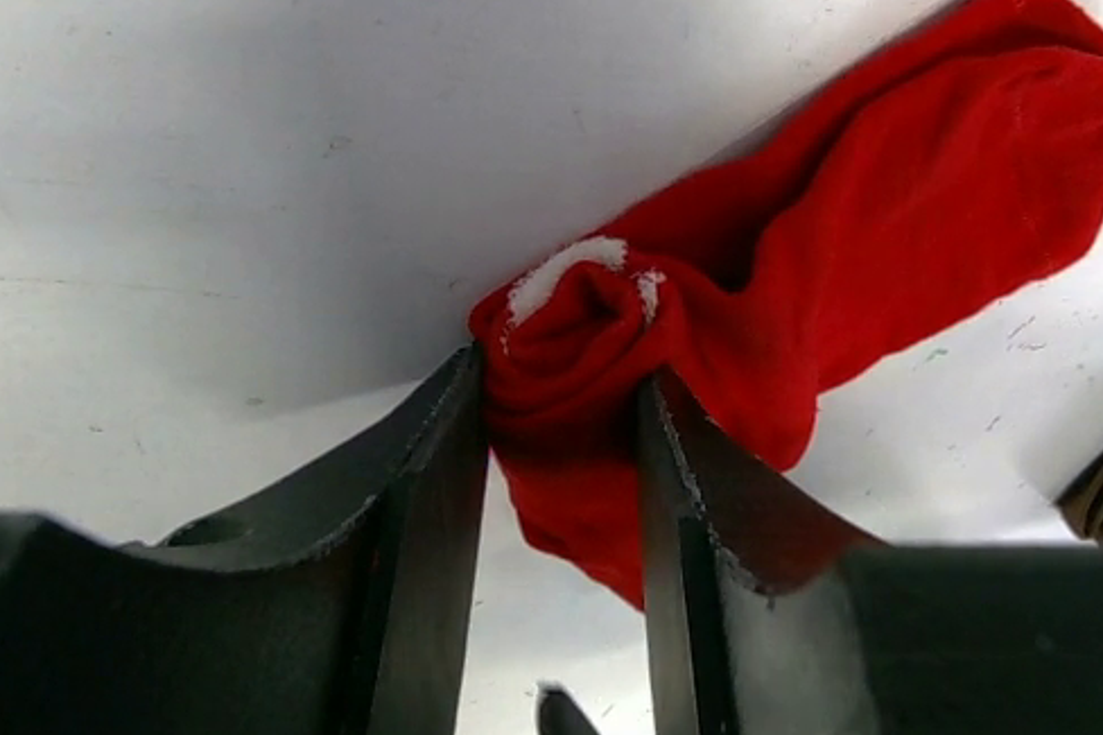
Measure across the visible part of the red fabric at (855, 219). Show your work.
Physical size ≈ 12.8 cm
Opposite edges: (512, 490), (1099, 27)
Apparent size = √((1099 − 512)² + (490 − 27)²) = 748 px
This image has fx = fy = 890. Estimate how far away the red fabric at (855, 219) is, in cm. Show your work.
Depth = focal length × physical size ÷ apparent size = 890 × 12.8 ÷ 748 = 15.2 cm
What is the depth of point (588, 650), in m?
0.263
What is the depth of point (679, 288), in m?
0.143
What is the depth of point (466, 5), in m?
0.109
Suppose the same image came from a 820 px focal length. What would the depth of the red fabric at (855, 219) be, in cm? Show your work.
Depth = focal length × physical size ÷ apparent size = 820 × 12.8 ÷ 748 = 14.0 cm
